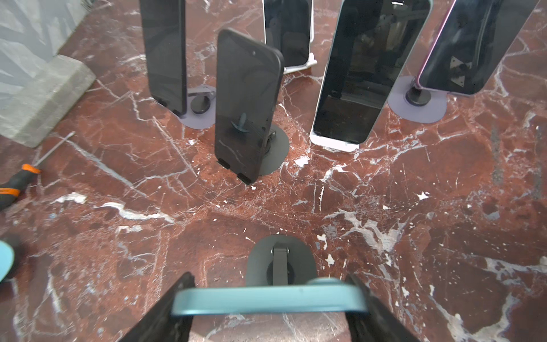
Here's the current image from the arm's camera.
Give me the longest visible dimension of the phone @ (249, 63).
151 mm.
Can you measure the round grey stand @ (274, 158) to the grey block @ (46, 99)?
392 mm.
